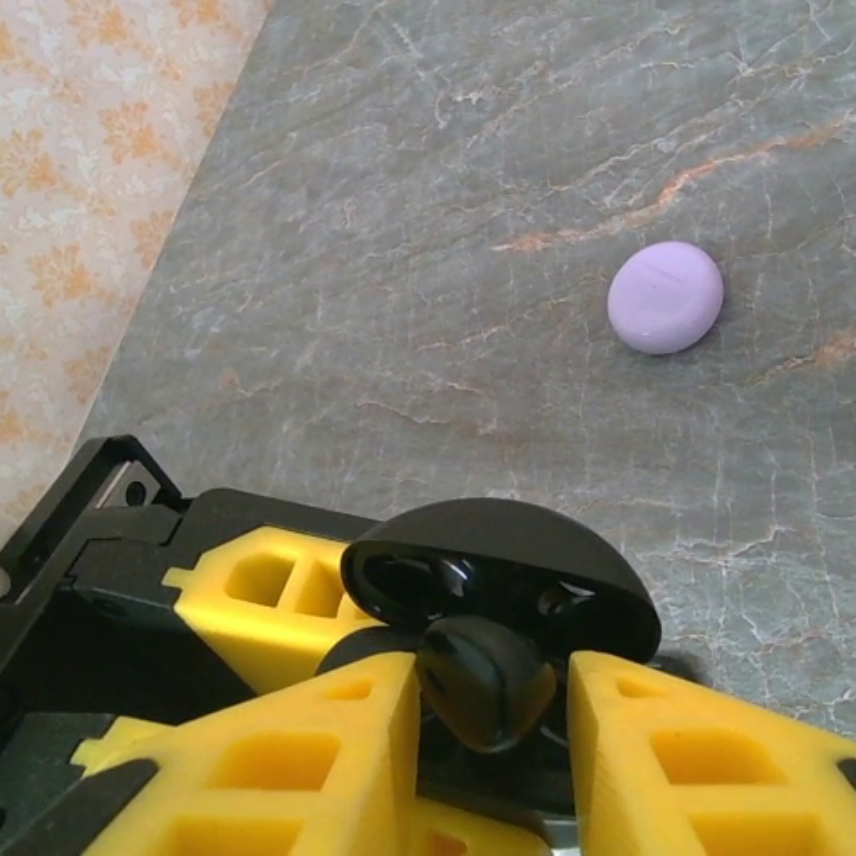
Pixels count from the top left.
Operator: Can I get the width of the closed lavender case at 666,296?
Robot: about 1.9 inches
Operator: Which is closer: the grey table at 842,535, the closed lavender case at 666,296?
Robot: the grey table
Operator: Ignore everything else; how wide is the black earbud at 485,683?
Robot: about 0.7 inches
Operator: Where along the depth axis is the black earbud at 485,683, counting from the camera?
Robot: about 3.4 inches
